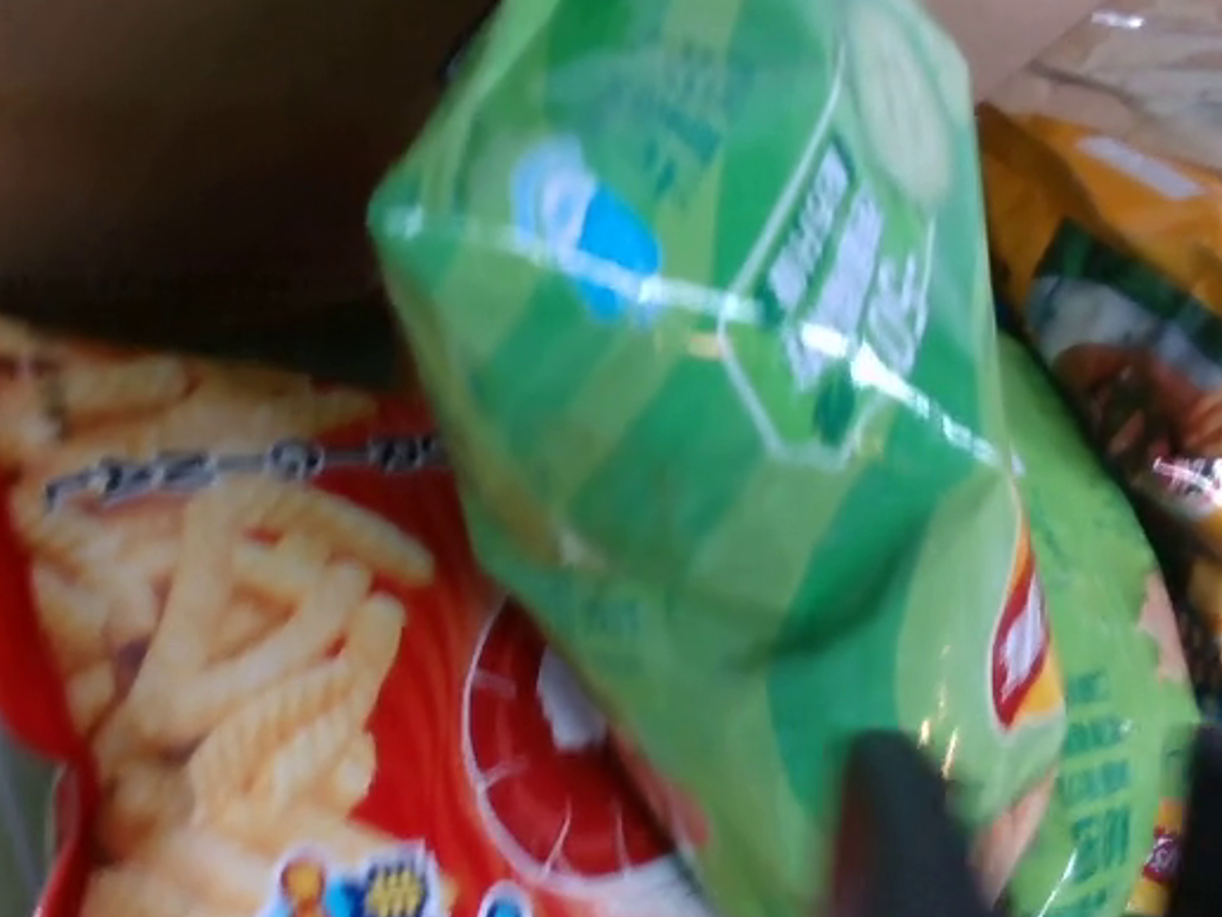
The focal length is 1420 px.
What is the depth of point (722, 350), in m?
0.159
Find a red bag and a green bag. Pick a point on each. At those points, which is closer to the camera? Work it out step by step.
Red bag: pixel (346, 800), depth: about 22.2 cm
Green bag: pixel (681, 230), depth: about 15.6 cm
Comparison: 15.6 < 22.2
Closer: green bag
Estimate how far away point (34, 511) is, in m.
0.232
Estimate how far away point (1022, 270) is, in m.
0.407
